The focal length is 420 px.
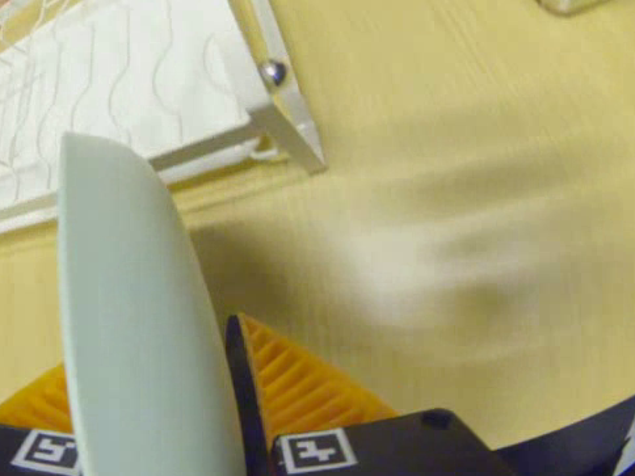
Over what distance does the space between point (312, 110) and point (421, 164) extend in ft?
0.242

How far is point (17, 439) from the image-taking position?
62 millimetres

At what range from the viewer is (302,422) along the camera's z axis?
0.094m

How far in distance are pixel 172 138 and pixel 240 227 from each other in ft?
0.294

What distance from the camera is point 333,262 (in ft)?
0.679

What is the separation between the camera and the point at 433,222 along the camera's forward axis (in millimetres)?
198

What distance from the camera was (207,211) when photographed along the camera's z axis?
0.235m

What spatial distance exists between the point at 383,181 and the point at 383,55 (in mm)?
89

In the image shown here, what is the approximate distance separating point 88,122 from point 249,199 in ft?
0.562

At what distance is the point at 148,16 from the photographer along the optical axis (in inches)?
11.56

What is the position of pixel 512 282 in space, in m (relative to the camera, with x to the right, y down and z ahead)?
(0.091, 0.027, 0.179)

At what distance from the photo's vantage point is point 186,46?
0.274 m

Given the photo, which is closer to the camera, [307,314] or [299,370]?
[299,370]

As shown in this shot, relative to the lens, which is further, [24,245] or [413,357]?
[24,245]

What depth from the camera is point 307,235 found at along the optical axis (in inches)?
8.45

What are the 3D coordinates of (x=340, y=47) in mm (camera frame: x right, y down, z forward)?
(20, -131, 236)

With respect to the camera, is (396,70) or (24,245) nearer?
(396,70)

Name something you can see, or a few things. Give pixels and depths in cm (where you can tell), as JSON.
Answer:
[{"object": "wooden table", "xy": [496, 108], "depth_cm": 19.9}, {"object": "white wire dish rack", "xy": [91, 81]}, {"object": "pale grey-green plate", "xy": [129, 332]}]
